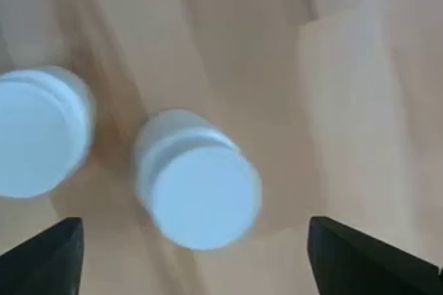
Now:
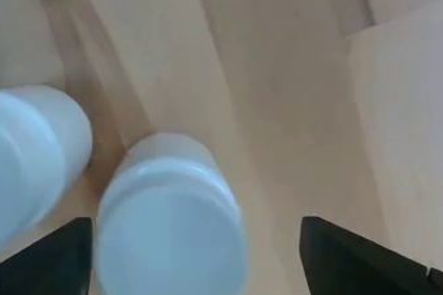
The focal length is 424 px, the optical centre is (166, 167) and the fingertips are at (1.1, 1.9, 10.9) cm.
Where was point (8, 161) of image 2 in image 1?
[61, 128]
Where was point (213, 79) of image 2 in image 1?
[193, 62]
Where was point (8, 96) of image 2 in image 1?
[45, 73]
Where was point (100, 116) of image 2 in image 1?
[101, 92]
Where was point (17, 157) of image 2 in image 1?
[67, 125]
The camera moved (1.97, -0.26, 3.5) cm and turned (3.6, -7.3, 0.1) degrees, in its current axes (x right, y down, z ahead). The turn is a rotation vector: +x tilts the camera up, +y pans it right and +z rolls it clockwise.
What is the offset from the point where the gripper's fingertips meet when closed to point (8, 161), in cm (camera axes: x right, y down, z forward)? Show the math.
In image 1: (61, 128)
Lens distortion: small
Corrected for the turn = (61, 128) rotated by (-3.6, 7.3, -0.1) degrees = (117, 155)
Shift in x = 117 - 8 = 109 px
Pixels from centre = 117 - 166 = -49 px
Depth = (focal length × move right - pixels from centre × move ahead) / shift = (424 × 1.97 - (-49) × 3.5) / 109 = (835.28 - (-171.5)) / 109 = 1006.78 / 109 = 9.2 cm
Right of the camera = (x - centre x) × depth / focal length = (8 - 166) × 9.2 / 424 = -3.4 cm
Down from the camera = (y - centre y) × depth / focal length = (161 - 167) × 9.2 / 424 = -0.1 cm
From the fingertips = (right, down, depth) - fingertips = (-3.4, -0.1, 9.2) - (1.1, 1.9, 10.9) = (-4.5, -2.0, -1.7) cm
Is that point where the fingertips would close? no
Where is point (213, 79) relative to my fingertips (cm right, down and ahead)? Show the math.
In image 1: (193, 62)
Lens distortion: small
Corrected for the turn = (193, 62) rotated by (-3.6, 7.3, -0.1) degrees = (247, 88)
Shift in x = 247 - 213 = 34 px
Pixels from centre = 247 - 166 = 81 px
Depth = (focal length × move right - pixels from centre × move ahead) / shift = (424 × 1.97 - 81 × 3.5) / 34 = (835.28 - 283.5) / 34 = 551.78 / 34 = 16.2 cm
Right of the camera = (x - centre x) × depth / focal length = (213 - 166) × 16.2 / 424 = 1.8 cm
Down from the camera = (y - centre y) × depth / focal length = (79 - 167) × 16.2 / 424 = -3.4 cm
From the fingertips = (right, down, depth) - fingertips = (1.8, -3.4, 16.2) - (1.1, 1.9, 10.9) = (0.7, -5.3, 5.3) cm
Is that point where the fingertips would close? no
